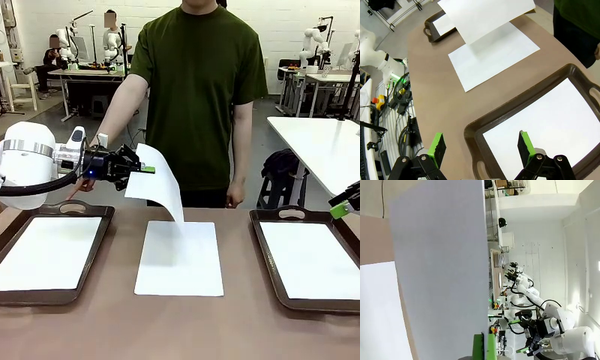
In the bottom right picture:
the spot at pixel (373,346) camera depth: 0.3 m.
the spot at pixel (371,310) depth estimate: 0.3 m.
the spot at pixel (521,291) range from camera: 2.3 m.
